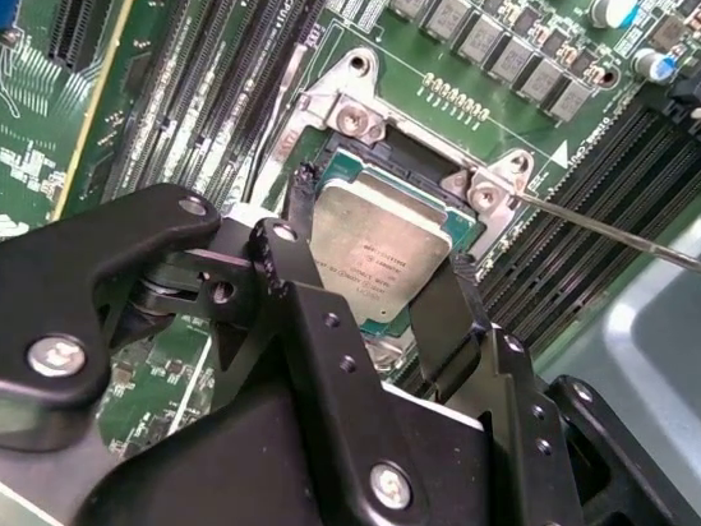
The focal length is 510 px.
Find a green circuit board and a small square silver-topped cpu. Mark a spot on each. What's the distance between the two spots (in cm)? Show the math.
Green circuit board: at (40, 141), depth ≈ 14.5 cm
Small square silver-topped cpu: at (381, 243), depth ≈ 14.4 cm
Offset in the image plane ≈ 10.3 cm
Depth offset = 14.5 - 14.4 = 0.1 cm
Total distance = sqrt(offset in the image plane^2 + depth offset^2) = sqrt(10.3^2 + 0.1^2) = 10.3 cm
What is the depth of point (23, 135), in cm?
14.4
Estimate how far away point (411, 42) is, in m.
0.134
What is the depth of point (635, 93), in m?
0.142
